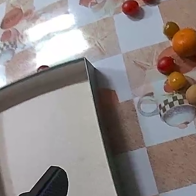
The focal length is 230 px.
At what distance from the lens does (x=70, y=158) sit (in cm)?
30.4

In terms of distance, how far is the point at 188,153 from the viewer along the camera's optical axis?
0.858 feet

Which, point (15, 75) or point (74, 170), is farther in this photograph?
point (15, 75)

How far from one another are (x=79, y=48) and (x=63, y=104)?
83 mm

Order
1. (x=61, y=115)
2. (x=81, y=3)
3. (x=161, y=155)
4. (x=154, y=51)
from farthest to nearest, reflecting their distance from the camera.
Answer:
(x=81, y=3) > (x=61, y=115) > (x=154, y=51) > (x=161, y=155)

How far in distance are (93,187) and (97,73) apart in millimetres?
152

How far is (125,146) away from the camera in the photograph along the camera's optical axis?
0.946 ft

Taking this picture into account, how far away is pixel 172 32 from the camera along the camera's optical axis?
0.279 metres

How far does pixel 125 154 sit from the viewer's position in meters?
0.287

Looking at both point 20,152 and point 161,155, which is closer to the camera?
point 161,155

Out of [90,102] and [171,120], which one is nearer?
[171,120]

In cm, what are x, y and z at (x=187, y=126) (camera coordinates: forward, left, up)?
(26.7, -10.9, -3.5)

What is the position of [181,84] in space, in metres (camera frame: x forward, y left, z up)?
(0.265, -0.100, 0.017)

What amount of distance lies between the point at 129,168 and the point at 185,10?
0.229m

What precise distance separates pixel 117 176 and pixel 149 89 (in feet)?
0.385

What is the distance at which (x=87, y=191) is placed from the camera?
0.287 m

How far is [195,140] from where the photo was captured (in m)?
0.261

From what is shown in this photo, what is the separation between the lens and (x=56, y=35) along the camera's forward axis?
35.0 centimetres

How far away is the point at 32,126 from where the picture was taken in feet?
1.092

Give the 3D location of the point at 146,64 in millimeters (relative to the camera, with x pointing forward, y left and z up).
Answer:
(297, -63, 45)

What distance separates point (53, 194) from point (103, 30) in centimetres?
26.6

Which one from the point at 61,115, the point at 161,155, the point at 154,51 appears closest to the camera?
the point at 161,155
